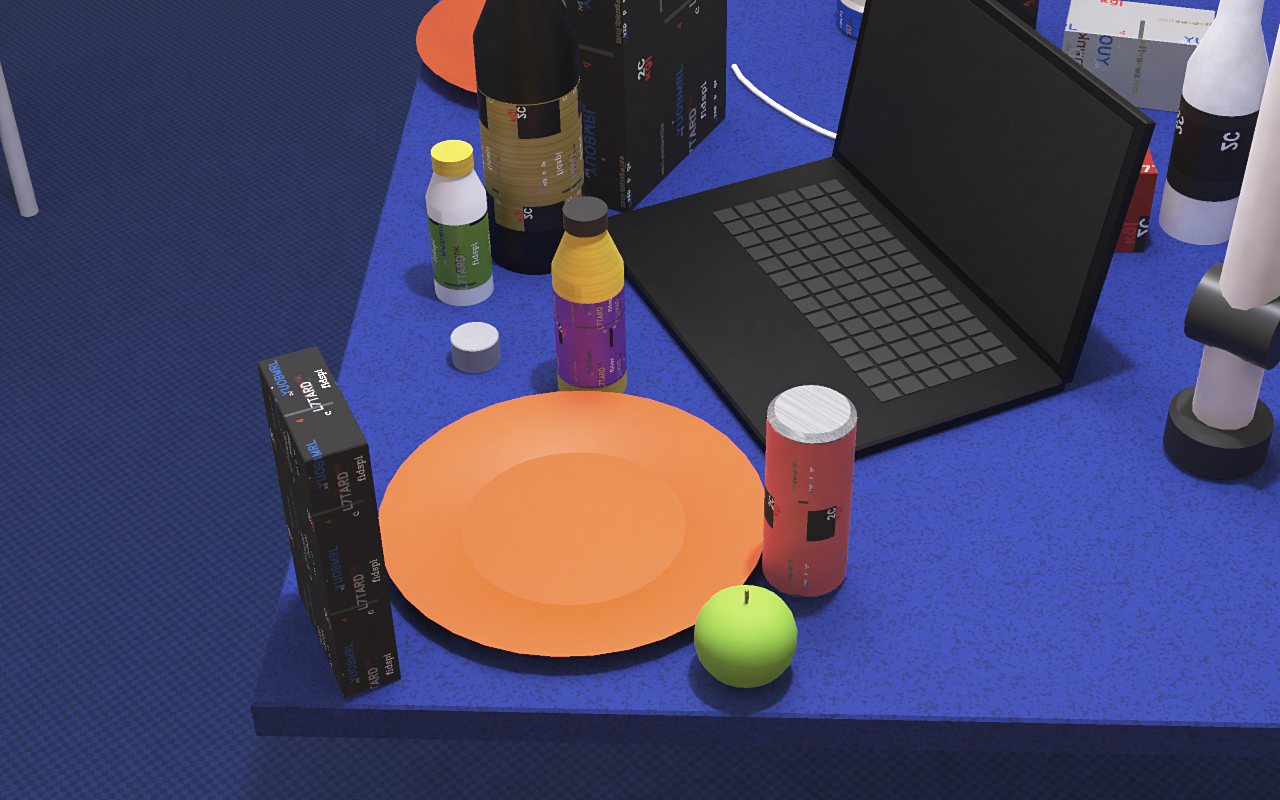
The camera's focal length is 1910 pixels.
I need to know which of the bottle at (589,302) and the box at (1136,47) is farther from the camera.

box

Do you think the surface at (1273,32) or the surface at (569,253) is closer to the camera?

surface at (569,253)

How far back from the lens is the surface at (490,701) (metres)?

1.13

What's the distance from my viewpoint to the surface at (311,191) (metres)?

3.06

